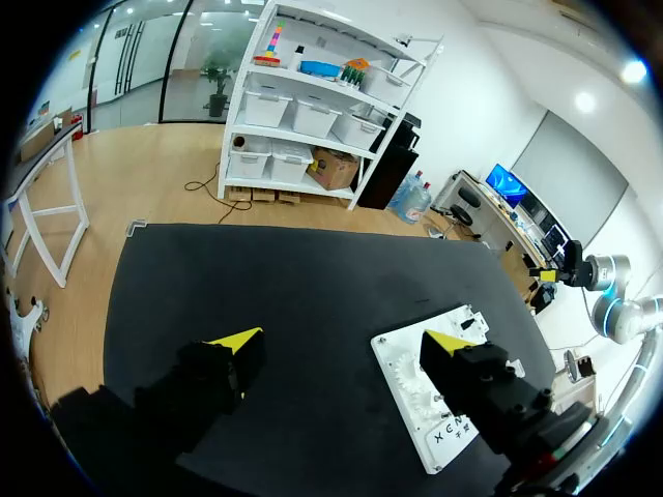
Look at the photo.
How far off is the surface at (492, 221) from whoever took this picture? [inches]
102.2 inches.
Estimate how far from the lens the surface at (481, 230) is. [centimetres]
277.3 centimetres.
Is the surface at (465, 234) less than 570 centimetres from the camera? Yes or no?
Yes.
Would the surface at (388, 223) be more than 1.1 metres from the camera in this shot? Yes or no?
Yes.
